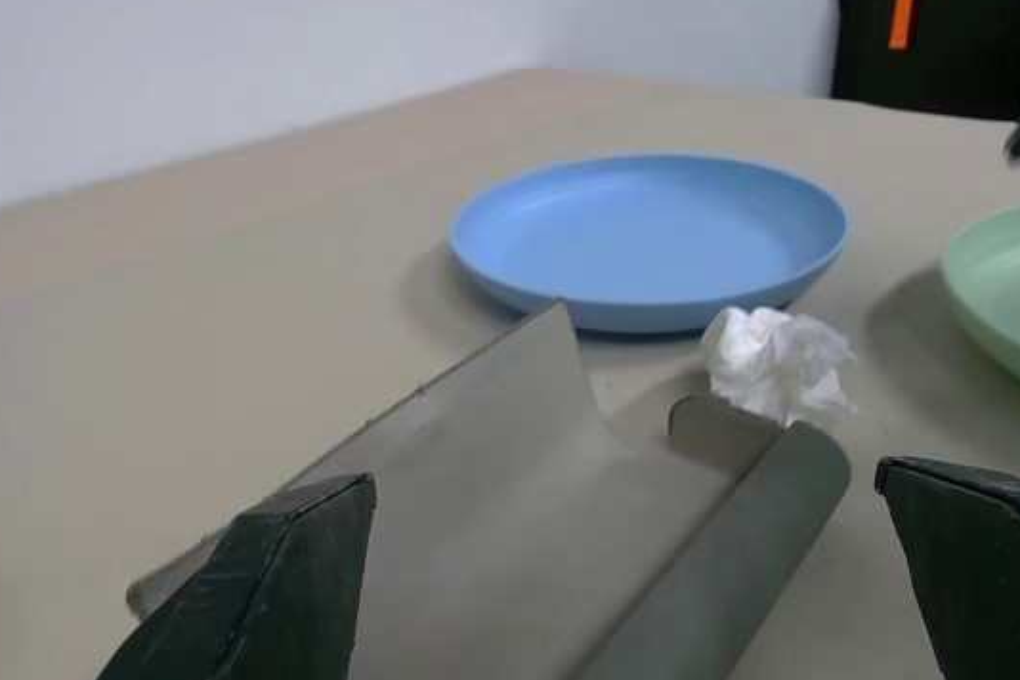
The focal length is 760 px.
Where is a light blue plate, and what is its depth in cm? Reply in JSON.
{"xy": [656, 224], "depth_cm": 39.1}
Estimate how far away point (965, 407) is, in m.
0.25
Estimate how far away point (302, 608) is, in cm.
7.6
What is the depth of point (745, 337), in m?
0.23
